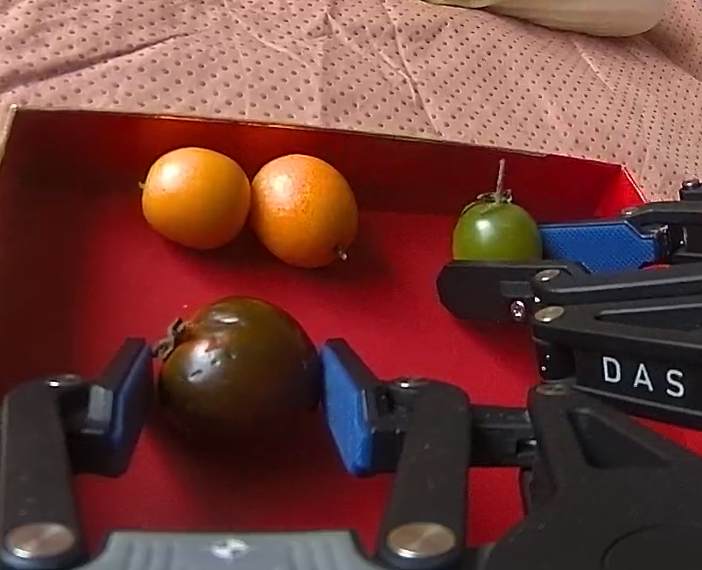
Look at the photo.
the point at (635, 324) distance to camera - 0.141 m.
the point at (498, 299) distance to camera - 0.196 m.
the point at (262, 244) distance to camera - 0.209 m.
the point at (556, 299) distance to camera - 0.163 m.
the point at (300, 476) distance to camera - 0.169 m.
